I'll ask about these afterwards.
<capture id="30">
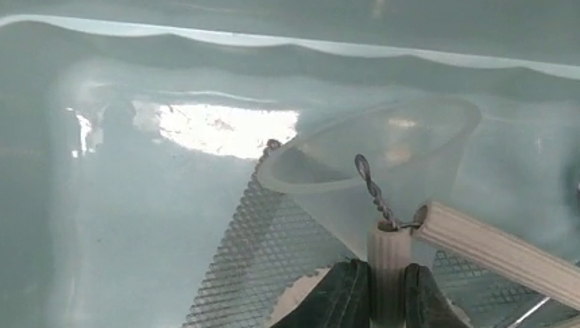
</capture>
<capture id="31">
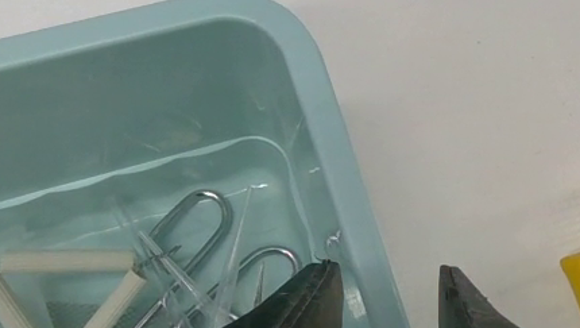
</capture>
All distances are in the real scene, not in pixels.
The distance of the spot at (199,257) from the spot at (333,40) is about 6 inches.
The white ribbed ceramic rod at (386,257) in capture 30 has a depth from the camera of 5 inches.
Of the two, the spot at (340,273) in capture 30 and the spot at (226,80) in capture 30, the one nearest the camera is the spot at (340,273) in capture 30.
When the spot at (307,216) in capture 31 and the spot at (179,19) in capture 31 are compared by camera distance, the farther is the spot at (307,216) in capture 31.
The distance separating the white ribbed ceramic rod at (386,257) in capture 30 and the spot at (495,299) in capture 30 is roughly 3 inches.
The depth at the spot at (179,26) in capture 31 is 8 inches.
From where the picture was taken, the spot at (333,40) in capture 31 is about 14 inches away.
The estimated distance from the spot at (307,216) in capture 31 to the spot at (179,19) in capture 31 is 6 inches.
